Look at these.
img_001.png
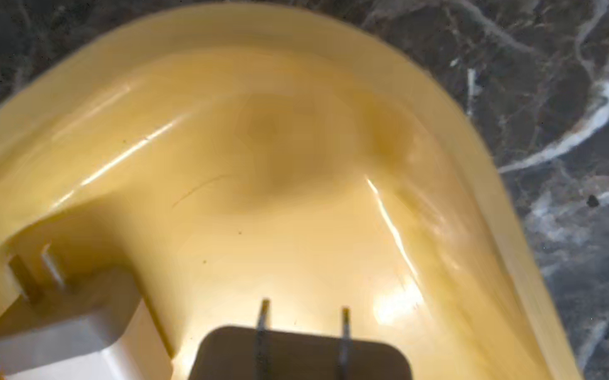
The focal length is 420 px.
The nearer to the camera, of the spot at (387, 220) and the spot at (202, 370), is the spot at (202, 370).
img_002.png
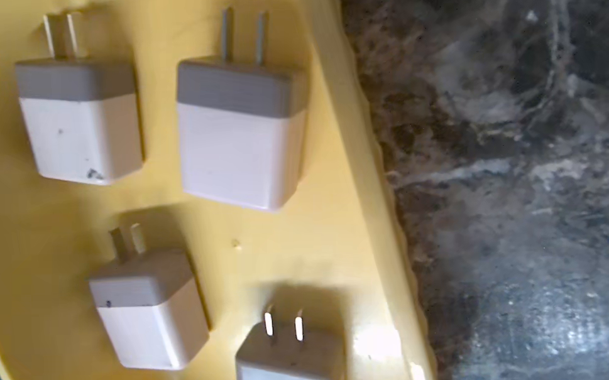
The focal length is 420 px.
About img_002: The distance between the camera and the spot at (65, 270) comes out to 18.7 cm.
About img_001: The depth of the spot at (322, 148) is 13.8 cm.
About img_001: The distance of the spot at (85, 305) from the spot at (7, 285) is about 3.7 cm.
